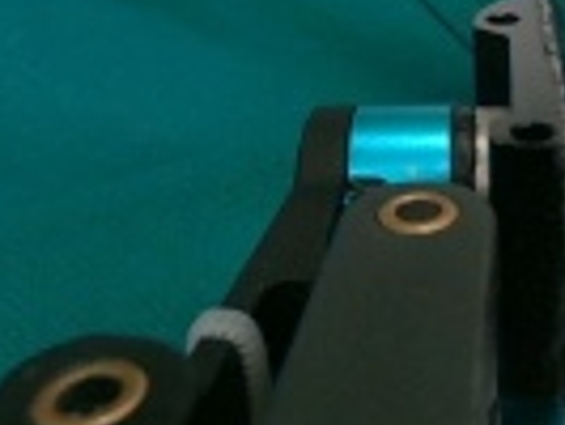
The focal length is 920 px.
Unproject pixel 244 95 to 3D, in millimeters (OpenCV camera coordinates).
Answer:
(-5, -18, 146)

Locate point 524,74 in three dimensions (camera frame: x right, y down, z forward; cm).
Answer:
(2.6, -1.5, 9.7)

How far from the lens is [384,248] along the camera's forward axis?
0.074 m

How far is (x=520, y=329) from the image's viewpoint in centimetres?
9.4

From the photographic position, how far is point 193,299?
129mm

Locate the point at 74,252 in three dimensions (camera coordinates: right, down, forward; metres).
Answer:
(-0.028, 0.005, 0.140)

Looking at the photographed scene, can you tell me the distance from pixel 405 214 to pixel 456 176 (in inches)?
0.54

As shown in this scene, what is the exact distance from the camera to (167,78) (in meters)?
0.152

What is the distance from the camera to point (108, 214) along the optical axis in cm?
14.2

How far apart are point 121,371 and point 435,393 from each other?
0.023 meters

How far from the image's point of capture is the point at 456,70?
13.3 centimetres

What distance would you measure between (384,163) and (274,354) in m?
0.023

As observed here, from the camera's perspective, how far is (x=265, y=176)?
0.136m

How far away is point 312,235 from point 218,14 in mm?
78

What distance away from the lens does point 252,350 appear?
0.076m

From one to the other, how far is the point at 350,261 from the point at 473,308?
0.011 meters

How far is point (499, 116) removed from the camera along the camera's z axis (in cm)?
9.2
